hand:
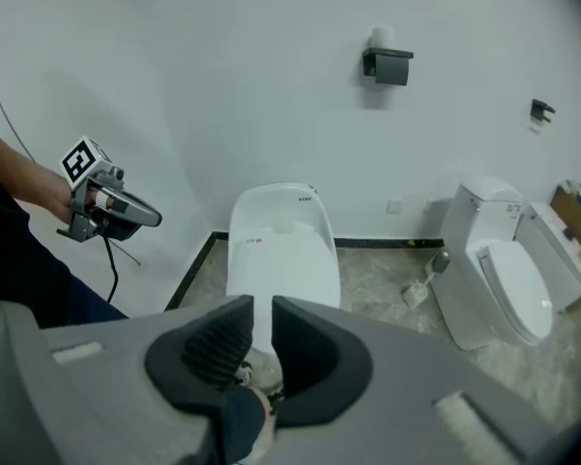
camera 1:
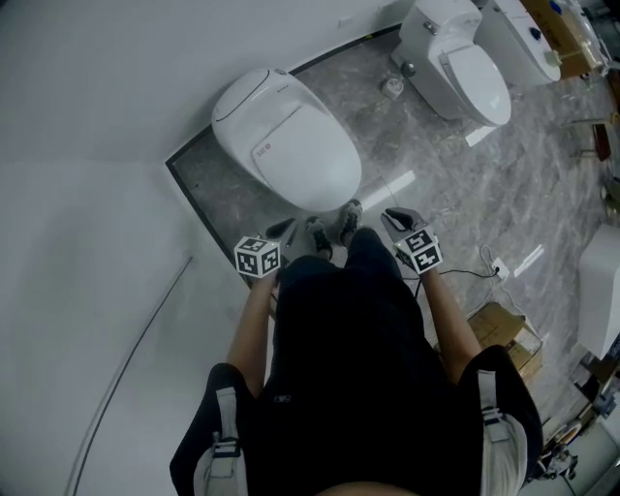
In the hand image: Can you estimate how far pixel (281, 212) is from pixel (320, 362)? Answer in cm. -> Approximately 66 cm.
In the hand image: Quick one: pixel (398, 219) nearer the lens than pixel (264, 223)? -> no
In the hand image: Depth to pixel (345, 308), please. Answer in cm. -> Around 92 cm.
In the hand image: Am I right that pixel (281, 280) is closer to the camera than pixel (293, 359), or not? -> no
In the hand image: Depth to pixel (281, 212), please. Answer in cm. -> Around 72 cm.
